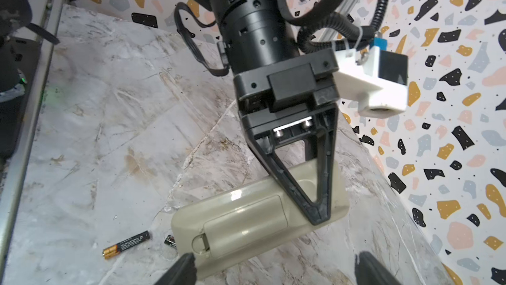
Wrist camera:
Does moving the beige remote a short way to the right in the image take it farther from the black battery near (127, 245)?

yes

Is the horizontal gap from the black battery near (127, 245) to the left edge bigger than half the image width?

no

